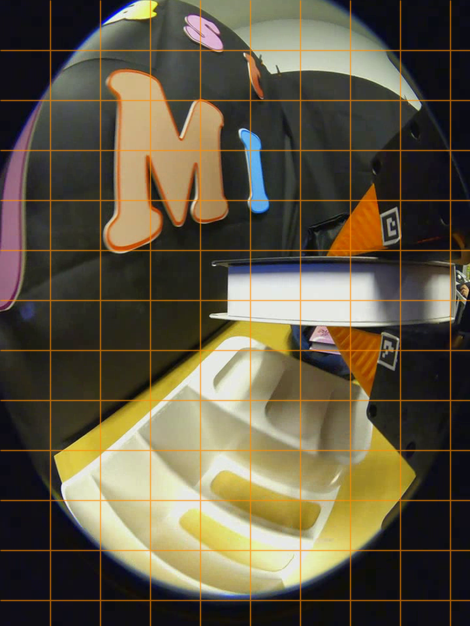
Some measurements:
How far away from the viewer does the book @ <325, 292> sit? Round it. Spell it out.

Ten centimetres

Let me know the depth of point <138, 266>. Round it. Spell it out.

Twenty-eight centimetres

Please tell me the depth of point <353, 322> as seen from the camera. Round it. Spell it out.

Nine centimetres

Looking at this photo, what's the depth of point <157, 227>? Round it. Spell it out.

Twenty-eight centimetres

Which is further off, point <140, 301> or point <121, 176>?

Point <140, 301>

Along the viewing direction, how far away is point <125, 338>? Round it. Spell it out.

Twenty-nine centimetres

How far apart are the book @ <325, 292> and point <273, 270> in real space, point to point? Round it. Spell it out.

Four centimetres

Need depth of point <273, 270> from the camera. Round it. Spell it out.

Twelve centimetres

